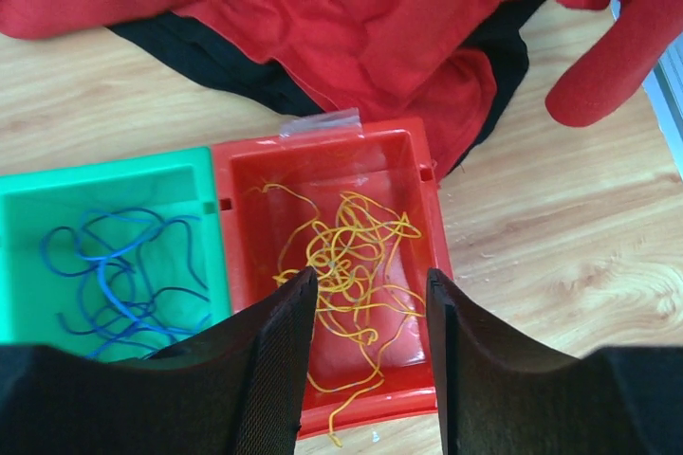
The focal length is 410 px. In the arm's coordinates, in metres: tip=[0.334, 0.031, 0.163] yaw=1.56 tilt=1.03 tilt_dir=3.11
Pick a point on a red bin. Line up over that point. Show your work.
Red bin: pixel (422, 190)
Where the gripper would land: (372, 284)
Gap right in the image ≈ 0.027 m
Gap up in the image ≈ 0.051 m
Image right, in the arm's axes = (cos(yaw), sin(yaw)) = (cos(1.56), sin(1.56)) = (0.011, 1.000)
Image up, in the arm's axes = (-sin(yaw), cos(yaw)) = (-1.000, 0.011)
Move = gap right × image right + gap up × image up = 0.027 × (0.011, 1.000) + 0.051 × (-1.000, 0.011) = (-0.051, 0.028) m
New position = tip + move = (0.334, 0.031) + (-0.051, 0.028) = (0.283, 0.059) m
Distance to move = √((-0.051)² + 0.028²) = 0.058 m
Lined up before moving (within 0.02 m)? 0.058 ≥ 0.02, so no
